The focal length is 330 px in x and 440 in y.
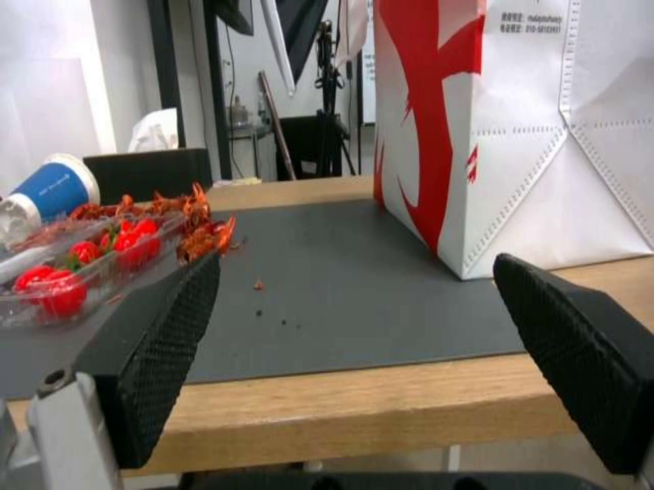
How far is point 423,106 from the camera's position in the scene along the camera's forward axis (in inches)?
13.07

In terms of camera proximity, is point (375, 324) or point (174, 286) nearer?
point (174, 286)

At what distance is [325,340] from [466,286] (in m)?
0.13

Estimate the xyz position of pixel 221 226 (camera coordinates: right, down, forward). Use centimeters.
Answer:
(-13.7, -1.7, 42.8)

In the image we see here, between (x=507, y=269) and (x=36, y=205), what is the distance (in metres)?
0.59

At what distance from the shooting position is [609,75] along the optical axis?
10.63 inches

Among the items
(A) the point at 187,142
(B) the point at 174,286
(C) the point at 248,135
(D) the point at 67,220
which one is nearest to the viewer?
(B) the point at 174,286

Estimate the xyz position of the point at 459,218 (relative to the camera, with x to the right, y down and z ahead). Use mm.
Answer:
(115, -17, 287)

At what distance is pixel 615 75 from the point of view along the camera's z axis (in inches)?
10.65

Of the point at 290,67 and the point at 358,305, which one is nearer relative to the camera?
the point at 358,305

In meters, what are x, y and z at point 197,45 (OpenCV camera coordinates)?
(-0.465, -0.536, 1.180)

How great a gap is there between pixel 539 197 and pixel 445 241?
82 millimetres

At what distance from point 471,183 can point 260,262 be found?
0.723 feet

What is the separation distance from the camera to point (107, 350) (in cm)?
7.6

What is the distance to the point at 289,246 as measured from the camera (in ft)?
1.32

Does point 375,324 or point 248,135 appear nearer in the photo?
point 375,324

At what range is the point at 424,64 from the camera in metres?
0.32

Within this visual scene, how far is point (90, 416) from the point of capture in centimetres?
6.6

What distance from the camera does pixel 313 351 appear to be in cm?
22.0

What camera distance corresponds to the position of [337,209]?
54.4cm

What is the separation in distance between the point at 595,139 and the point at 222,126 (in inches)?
52.43

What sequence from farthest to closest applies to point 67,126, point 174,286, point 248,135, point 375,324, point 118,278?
1. point 248,135
2. point 67,126
3. point 118,278
4. point 375,324
5. point 174,286

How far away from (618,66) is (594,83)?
2.2cm
